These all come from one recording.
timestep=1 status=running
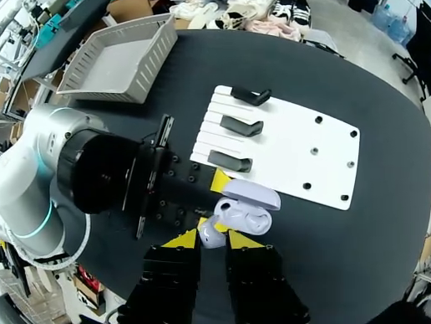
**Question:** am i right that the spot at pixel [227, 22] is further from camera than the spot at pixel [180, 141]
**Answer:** Yes.

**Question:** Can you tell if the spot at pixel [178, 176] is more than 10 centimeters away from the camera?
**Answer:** Yes.

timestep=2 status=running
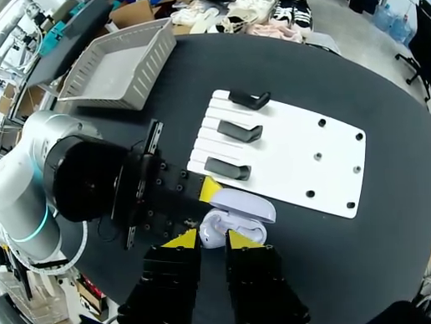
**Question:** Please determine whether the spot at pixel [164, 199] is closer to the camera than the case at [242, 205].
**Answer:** No.

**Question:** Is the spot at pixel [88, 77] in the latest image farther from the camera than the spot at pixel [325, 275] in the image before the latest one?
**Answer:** Yes.

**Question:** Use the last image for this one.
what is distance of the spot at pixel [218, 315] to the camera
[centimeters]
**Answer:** 22.9 centimeters.

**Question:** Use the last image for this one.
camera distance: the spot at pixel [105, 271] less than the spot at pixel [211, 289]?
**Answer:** No.

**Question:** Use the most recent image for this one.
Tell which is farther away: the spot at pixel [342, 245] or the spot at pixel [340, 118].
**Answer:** The spot at pixel [340, 118].

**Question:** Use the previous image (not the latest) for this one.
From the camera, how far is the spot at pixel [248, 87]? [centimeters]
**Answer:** 31.6 centimeters.

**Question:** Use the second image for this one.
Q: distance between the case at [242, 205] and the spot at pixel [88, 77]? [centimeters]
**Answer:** 62.9 centimeters.

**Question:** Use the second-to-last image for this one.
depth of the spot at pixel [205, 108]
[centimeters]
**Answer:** 32.2 centimeters.

